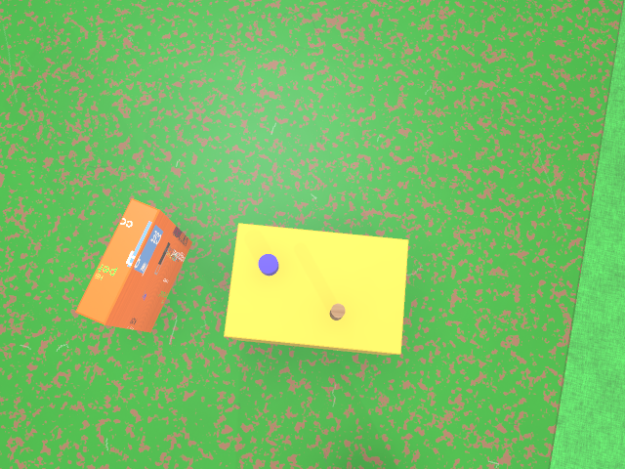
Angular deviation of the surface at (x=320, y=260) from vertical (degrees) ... 90 degrees
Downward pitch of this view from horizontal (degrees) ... 78 degrees
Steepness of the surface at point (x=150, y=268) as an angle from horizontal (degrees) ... 90 degrees
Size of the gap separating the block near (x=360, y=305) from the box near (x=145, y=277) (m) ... 0.04m
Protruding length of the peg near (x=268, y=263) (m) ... 0.01m
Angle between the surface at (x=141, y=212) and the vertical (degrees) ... 90 degrees
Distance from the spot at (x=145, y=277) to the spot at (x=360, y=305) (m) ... 0.12m
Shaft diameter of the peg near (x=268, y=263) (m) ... 0.01m
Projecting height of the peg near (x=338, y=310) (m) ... 0.02m
